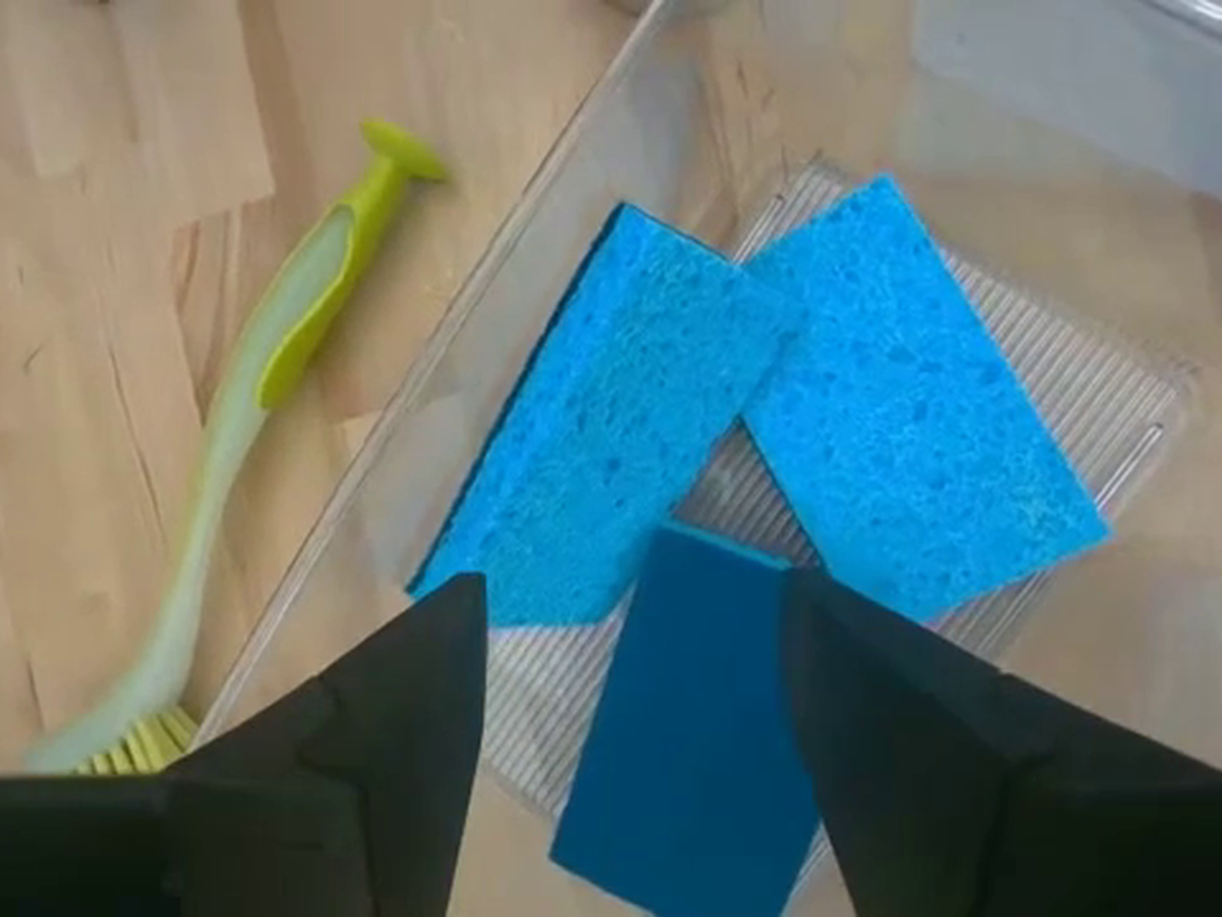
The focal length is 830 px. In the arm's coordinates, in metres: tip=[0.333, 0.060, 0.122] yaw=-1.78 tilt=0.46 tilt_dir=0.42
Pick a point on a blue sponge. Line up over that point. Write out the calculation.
Blue sponge: pixel (920, 472)
Spot straight below the gripper: (716, 540)
Offset right in the image ≈ 0.050 m
Offset up in the image ≈ 0.017 m
Image right, in the arm's axes = (cos(yaw), sin(yaw)) = (cos(-1.78), sin(-1.78)) = (-0.208, -0.978)
Image up, in the arm's axes = (-sin(yaw), cos(yaw)) = (0.978, -0.208)
Move = offset right * image right + offset up * image up = 0.050 * (-0.208, -0.978) + 0.017 * (0.978, -0.208) = (0.006, -0.052) m
New position = tip + move = (0.333, 0.060) + (0.006, -0.052) = (0.339, 0.008) m
Length of the move = sqrt(0.006^2 + (-0.052)^2) = 0.052 m
Already lined up (within 0.02 m)? 0.052 >= 0.02, so no
